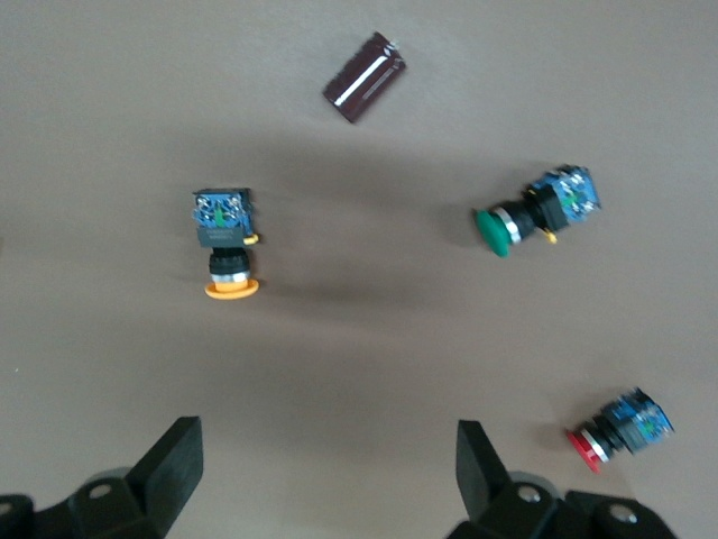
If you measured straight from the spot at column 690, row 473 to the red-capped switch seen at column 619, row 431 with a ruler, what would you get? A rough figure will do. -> My estimate is 13 centimeters.
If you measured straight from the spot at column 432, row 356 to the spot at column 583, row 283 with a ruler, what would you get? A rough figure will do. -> My estimate is 14 centimeters.
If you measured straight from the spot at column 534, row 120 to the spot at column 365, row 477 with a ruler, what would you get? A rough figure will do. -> My estimate is 35 centimeters.
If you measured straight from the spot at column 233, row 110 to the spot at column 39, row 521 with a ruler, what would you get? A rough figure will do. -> My estimate is 27 centimeters.
